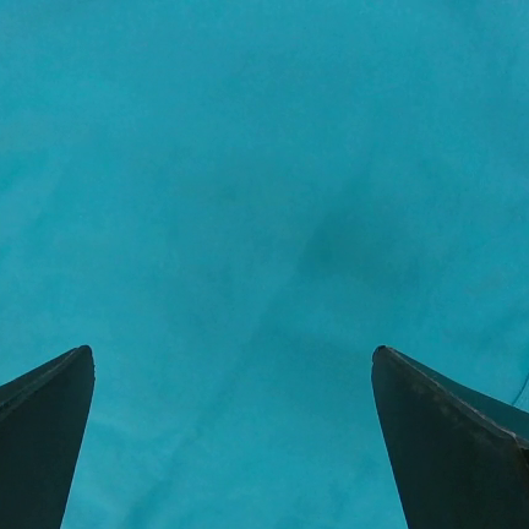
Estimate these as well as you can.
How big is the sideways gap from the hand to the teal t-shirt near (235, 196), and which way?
Right 0.001 m
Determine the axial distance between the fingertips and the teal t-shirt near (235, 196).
0.116 m
